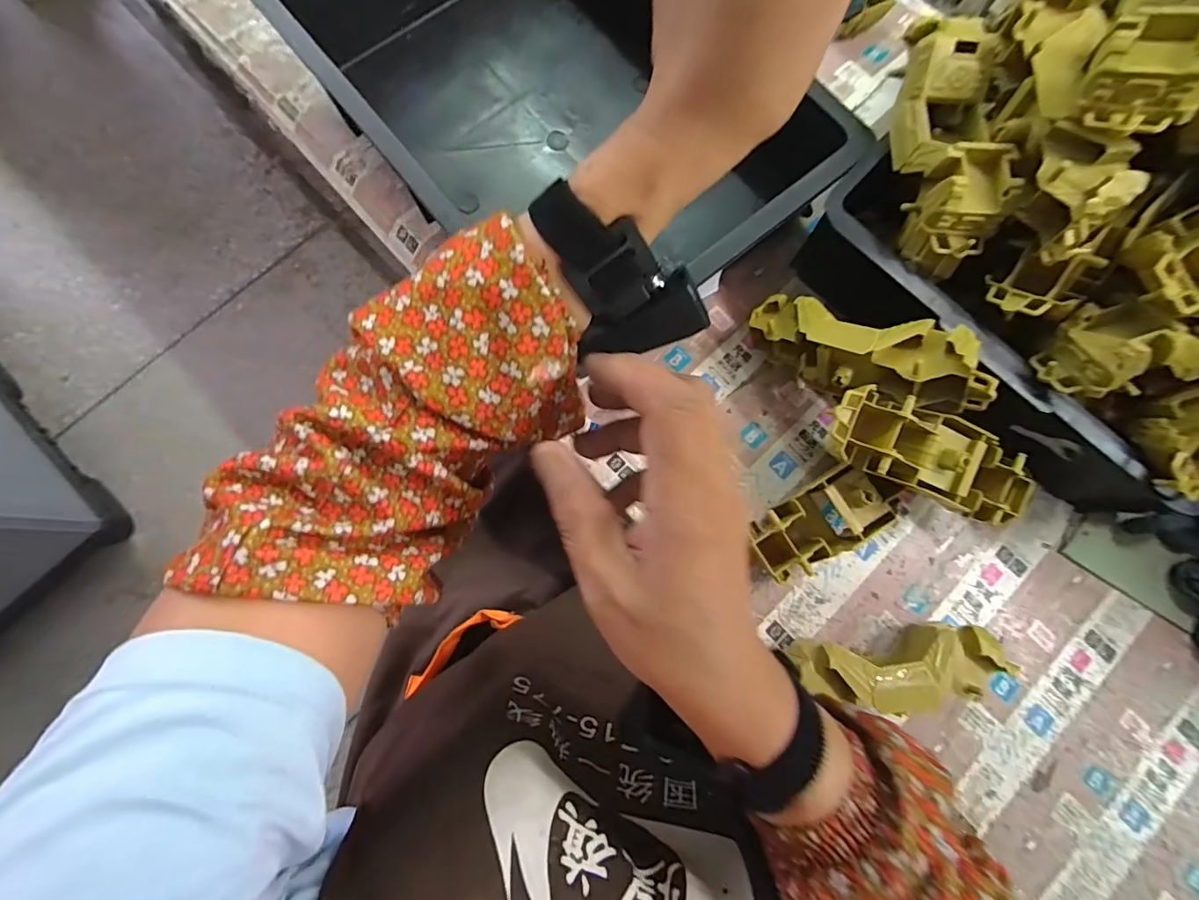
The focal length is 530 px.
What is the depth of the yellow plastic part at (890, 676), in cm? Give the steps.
Edges: (804, 686), (1006, 657)
Actual span ≈ 15.6 cm
Apparent span = √((1006 − 804)² + (686 − 657)²) = 204 px
Distance from the camera = focal length × actual span / apparent span = 530 × 15.6 / 204 = 40.5 cm
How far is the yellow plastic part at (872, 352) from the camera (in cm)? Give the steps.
Edges: (752, 332), (996, 380)
Actual span ≈ 18.9 cm
Apparent span = √((996 − 752)² + (380 − 332)²) = 249 px
Distance from the camera = focal length × actual span / apparent span = 530 × 18.9 / 249 = 40.2 cm
